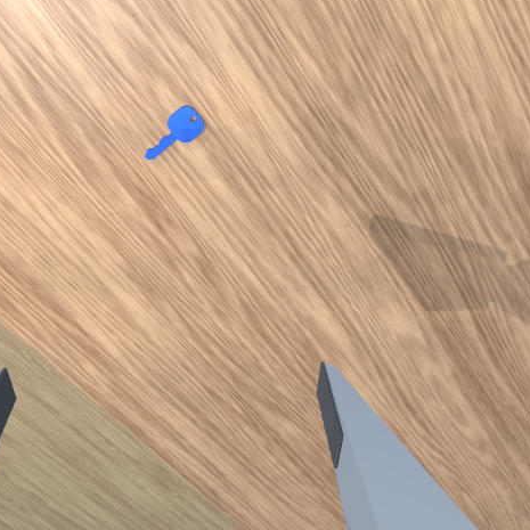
| claw tip to the key at (179, 130) distance | 24 centimeters. |
